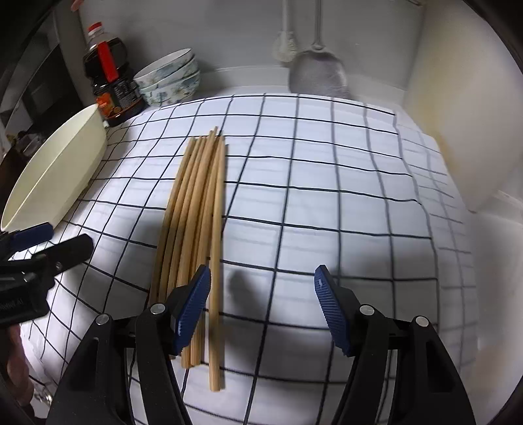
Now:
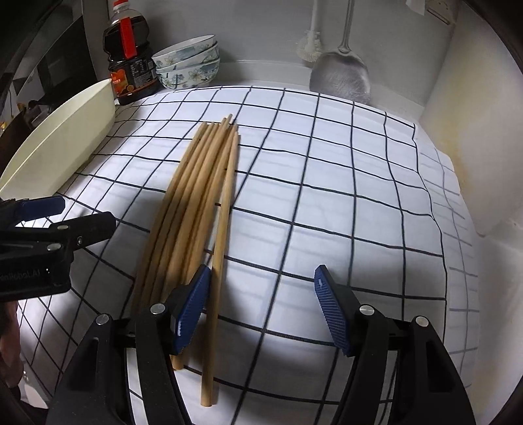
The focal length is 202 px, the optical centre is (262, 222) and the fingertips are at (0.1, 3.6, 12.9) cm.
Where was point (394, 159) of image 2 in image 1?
[377, 149]
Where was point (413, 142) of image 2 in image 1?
[394, 129]
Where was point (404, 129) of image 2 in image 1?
[384, 118]
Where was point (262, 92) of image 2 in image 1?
[244, 100]
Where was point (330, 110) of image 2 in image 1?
[310, 109]
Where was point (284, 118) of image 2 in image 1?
[267, 123]
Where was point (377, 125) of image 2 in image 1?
[358, 117]
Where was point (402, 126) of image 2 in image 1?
[382, 115]
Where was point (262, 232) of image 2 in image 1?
[255, 235]
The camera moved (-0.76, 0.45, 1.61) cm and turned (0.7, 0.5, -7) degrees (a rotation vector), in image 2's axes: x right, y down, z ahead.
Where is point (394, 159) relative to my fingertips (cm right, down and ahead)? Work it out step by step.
Same point in image 1: (377, 149)
Lens distortion: too large to triangulate
Estimated depth ~ 19.3 cm
Right of the camera ~ 15.6 cm
Down from the camera ~ -7.5 cm
Offset = (right, down, depth) - fingertips = (15.6, -7.5, 19.3) - (0.1, 3.6, 12.9) = (15.5, -11.1, 6.4) cm
Between the fingers? no
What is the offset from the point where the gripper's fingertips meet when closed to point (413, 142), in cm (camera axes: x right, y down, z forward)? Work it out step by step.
Same point in image 1: (394, 129)
Lens distortion: too large to triangulate
Estimated depth ~ 19.7 cm
Right of the camera ~ 20.0 cm
Down from the camera ~ -10.7 cm
Offset = (right, down, depth) - fingertips = (20.0, -10.7, 19.7) - (0.1, 3.6, 12.9) = (19.9, -14.3, 6.8) cm
Between the fingers? no
